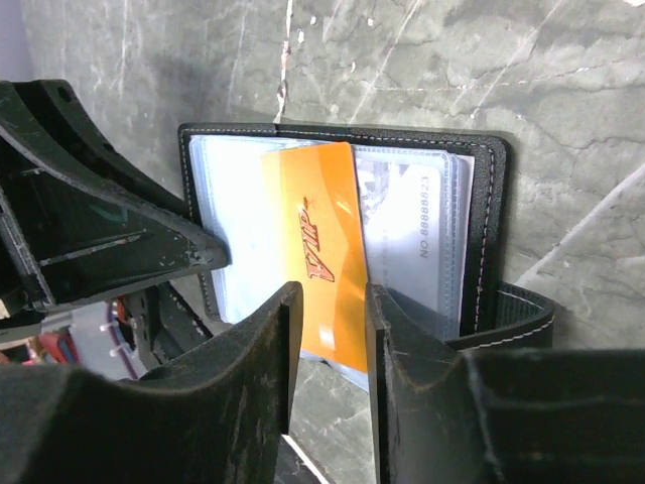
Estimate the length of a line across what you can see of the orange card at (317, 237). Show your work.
Physical size ≈ 8.5 cm
Opposite edges: (306, 148), (334, 361)
Size in pixels = √((334 - 306)² + (361 - 148)²) = 215 px
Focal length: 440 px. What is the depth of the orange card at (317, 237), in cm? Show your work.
Distance from the camera = focal length · physical size / size in pixels = 440 · 8.5 / 215 = 17.4 cm
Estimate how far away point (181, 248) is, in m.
0.207
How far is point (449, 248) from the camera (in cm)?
12.8
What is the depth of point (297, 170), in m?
0.166
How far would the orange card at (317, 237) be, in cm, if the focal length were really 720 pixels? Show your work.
Distance from the camera = focal length · physical size / size in pixels = 720 · 8.5 / 215 = 28.5 cm
